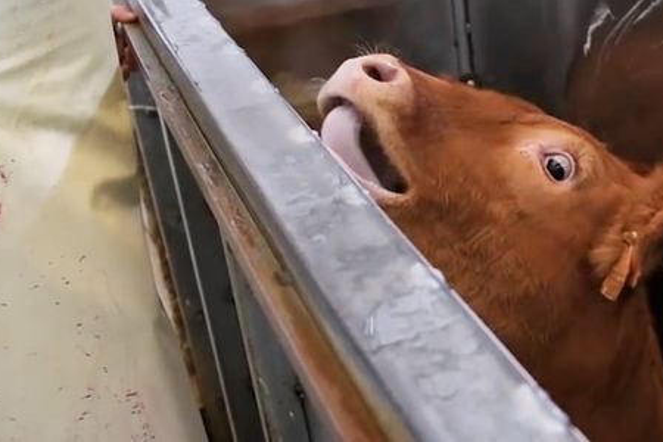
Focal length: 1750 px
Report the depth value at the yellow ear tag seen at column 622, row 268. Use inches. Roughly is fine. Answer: 68 in.
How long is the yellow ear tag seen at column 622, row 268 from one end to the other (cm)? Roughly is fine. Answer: 7 cm.
